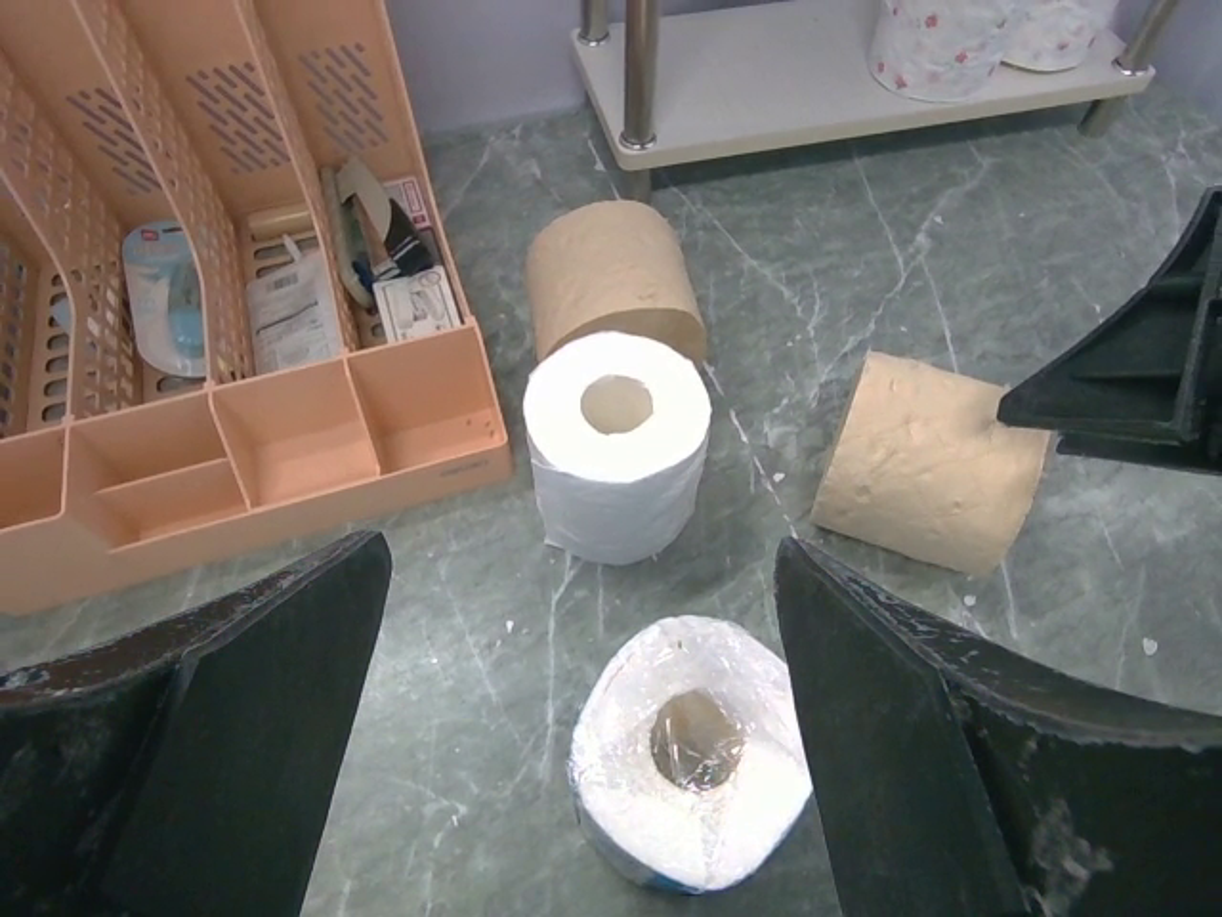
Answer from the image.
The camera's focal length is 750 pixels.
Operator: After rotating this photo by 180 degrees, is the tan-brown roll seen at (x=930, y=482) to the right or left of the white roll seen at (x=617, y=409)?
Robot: Left
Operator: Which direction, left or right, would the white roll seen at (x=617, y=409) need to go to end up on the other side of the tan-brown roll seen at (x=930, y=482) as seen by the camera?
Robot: Right
